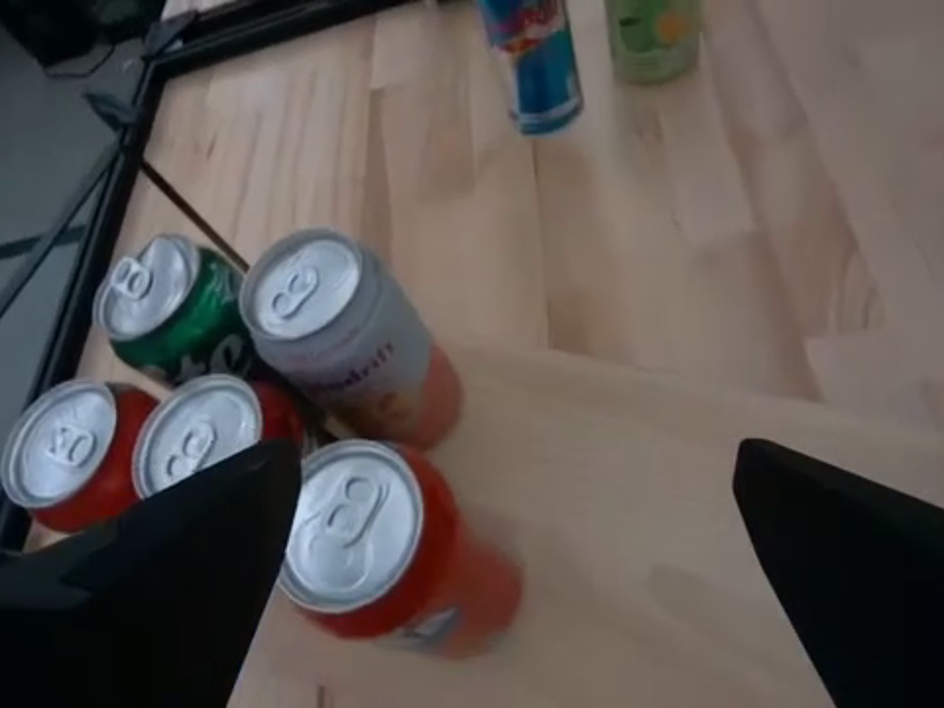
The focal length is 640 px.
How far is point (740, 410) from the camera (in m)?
0.314
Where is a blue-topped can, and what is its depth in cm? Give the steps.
Pixel: (533, 75)
Edge pixels: (501, 69), (573, 55)
Apparent span = sqrt((573 - 501)^2 + (69 - 55)^2) = 73 px
Physical span: about 4.8 cm
Distance from the camera = focal length * physical span / apparent span = 640 * 4.8 / 73 = 42.1 cm
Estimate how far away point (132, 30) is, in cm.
274.3
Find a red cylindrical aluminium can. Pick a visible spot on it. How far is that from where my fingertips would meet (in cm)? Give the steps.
Where the fingertips would meet: pixel (525, 471), depth: about 11.0 cm
Red cylindrical aluminium can: pixel (223, 413), depth: about 24.1 cm
Forward = object depth - fingertip depth = 24.1 - 11.0 = 13.1 cm
Right of the fingertips: about -10.3 cm
Down from the fingertips: about 0.1 cm
Distance = sqrt(forward^2 + right^2 + down^2) = sqrt(13.1^2 + (-10.3)^2 + 0.1^2) = 16.7 cm
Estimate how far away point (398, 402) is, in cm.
30.0
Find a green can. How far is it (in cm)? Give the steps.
Pixel: (651, 65)
Edge pixels: (610, 41), (697, 41)
Apparent span = 697 - 610 = 87 px
Physical span: about 6.1 cm
Distance from the camera = focal length * physical span / apparent span = 640 * 6.1 / 87 = 44.9 cm
